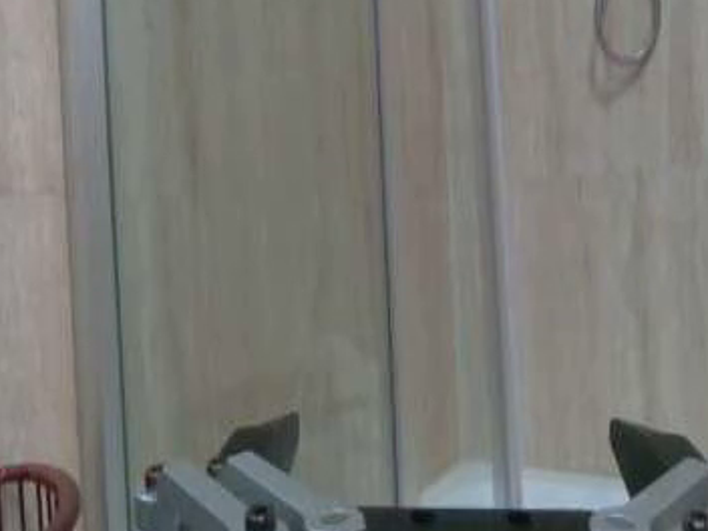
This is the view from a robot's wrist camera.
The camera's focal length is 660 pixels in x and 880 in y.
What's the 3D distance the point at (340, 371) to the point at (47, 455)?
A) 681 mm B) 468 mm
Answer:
B)
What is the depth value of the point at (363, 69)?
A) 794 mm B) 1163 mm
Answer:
B)
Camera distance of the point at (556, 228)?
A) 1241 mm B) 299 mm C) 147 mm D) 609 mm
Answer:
A)
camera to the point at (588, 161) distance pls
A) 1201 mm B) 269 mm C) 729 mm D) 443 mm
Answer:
A)
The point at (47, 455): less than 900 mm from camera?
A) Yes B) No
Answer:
A)
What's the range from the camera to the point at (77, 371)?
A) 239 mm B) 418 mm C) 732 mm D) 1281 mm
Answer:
C)
